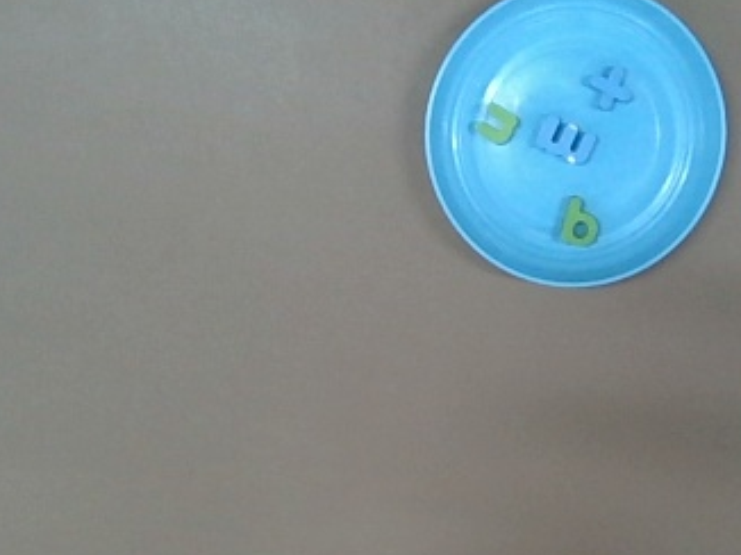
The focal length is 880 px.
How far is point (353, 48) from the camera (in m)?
0.598
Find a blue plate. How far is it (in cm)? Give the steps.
Location: (660, 185)
Edges: (426, 134), (726, 134)
Size in pixels = 726 - 426 = 300 px
True size ≈ 20.0 cm
Depth = focal length × true size / size in pixels = 880 × 20.0 / 300 = 58.7 cm
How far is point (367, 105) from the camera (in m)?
0.606
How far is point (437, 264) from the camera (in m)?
0.630
